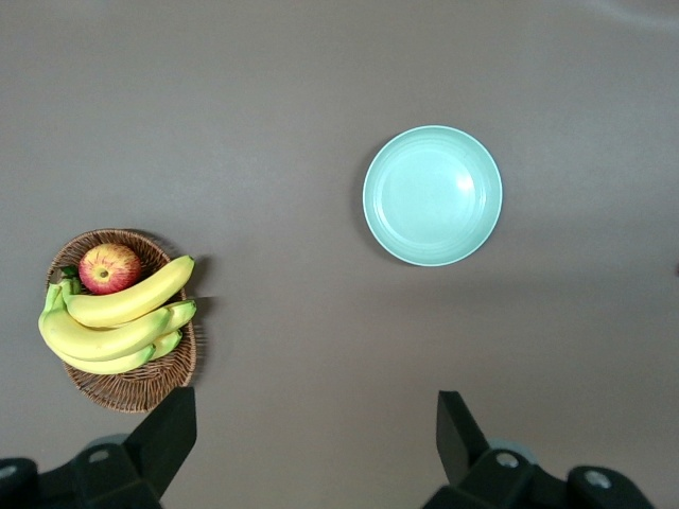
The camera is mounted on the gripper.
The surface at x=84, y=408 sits 65.1 centimetres from the camera.
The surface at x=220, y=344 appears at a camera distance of 63.7 centimetres.
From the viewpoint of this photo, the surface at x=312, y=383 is 64.5 centimetres away.
